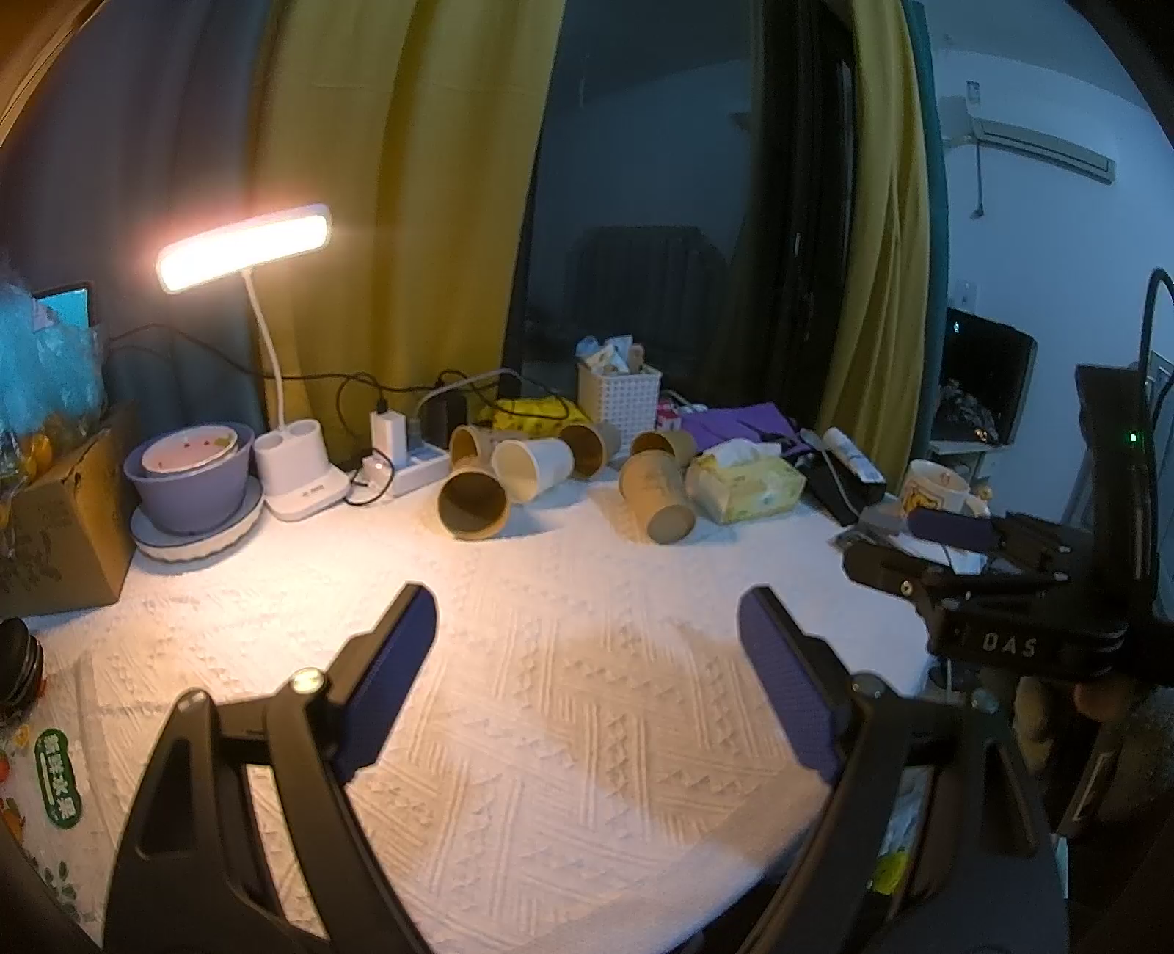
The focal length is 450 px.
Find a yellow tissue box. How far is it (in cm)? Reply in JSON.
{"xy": [760, 488], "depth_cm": 47.7}
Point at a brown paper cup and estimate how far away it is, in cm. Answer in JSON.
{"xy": [650, 478], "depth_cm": 45.1}
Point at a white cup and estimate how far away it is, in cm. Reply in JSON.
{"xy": [527, 468], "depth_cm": 47.4}
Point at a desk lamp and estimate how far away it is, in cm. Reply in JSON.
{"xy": [299, 481], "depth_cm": 44.0}
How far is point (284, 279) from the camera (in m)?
0.362
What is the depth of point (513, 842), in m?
0.172
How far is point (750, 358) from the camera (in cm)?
117.1
